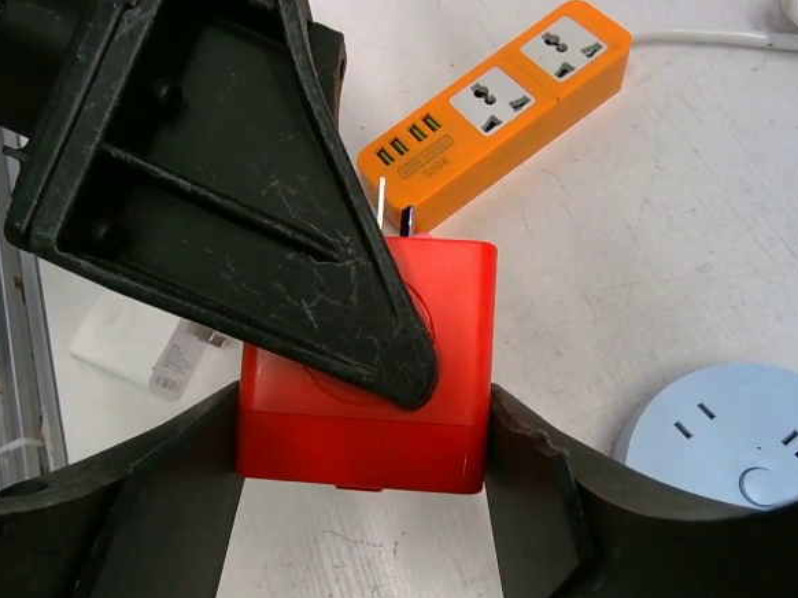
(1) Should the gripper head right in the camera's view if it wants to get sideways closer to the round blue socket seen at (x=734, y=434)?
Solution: yes
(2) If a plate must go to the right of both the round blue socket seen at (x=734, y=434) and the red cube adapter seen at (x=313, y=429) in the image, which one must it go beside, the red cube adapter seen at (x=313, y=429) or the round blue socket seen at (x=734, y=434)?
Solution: the round blue socket
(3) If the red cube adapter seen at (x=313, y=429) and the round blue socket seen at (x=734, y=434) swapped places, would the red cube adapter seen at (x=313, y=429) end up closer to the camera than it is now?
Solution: no
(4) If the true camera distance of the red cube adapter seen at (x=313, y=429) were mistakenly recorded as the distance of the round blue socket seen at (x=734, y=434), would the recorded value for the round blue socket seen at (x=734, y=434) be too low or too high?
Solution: too low
